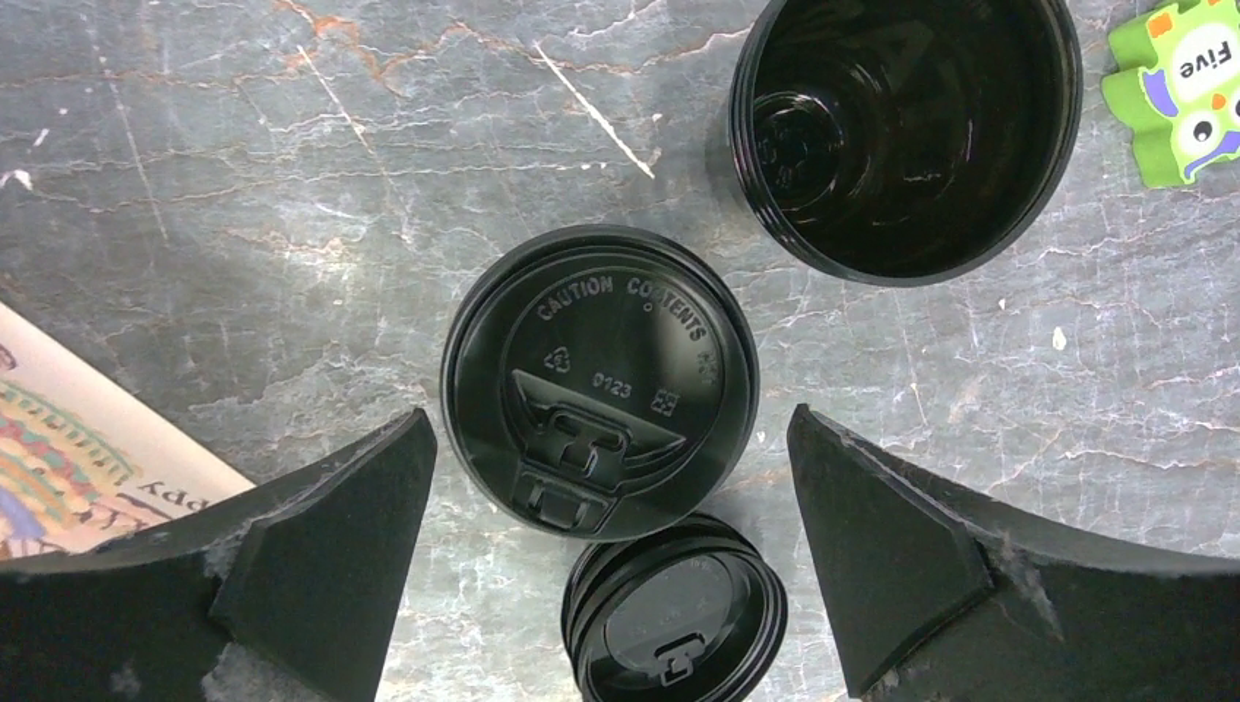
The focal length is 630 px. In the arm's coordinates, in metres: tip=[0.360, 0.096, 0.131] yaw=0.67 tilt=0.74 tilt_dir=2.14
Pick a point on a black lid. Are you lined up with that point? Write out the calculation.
Black lid: at (600, 357)
Spot straight below the gripper: (604, 403)
Offset right in the picture ~ 0.000 m
Offset up in the picture ~ 0.013 m
Picture right, in the arm's axes = (cos(yaw), sin(yaw)) = (cos(0.67), sin(0.67)) = (0.784, 0.621)
Picture up, in the arm's axes = (-sin(yaw), cos(yaw)) = (-0.621, 0.784)
Move = offset right * picture right + offset up * picture up = 0.000 * (0.784, 0.621) + 0.013 * (-0.621, 0.784) = (-0.008, 0.010) m
Goal = tip + move = (0.360, 0.096) + (-0.008, 0.010) = (0.352, 0.106) m
Length of the move = sqrt((-0.008)**2 + 0.010**2) = 0.013 m
Lined up (within 0.02 m)? 0.013 < 0.02, so yes
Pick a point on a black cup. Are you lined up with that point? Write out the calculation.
Black cup: at (901, 120)
Spot straight below the gripper: (604, 403)
Offset right in the picture ~ 0.110 m
Offset up in the picture ~ 0.087 m
Picture right, in the arm's axes = (cos(yaw), sin(yaw)) = (cos(0.67), sin(0.67)) = (0.784, 0.621)
Picture up, in the arm's axes = (-sin(yaw), cos(yaw)) = (-0.621, 0.784)
Move = offset right * picture right + offset up * picture up = 0.110 * (0.784, 0.621) + 0.087 * (-0.621, 0.784) = (0.032, 0.137) m
Goal = tip + move = (0.360, 0.096) + (0.032, 0.137) = (0.392, 0.233) m
Length of the move = sqrt(0.032**2 + 0.137**2) = 0.141 m
Lined up (within 0.02 m)? 0.141 >= 0.02, so no
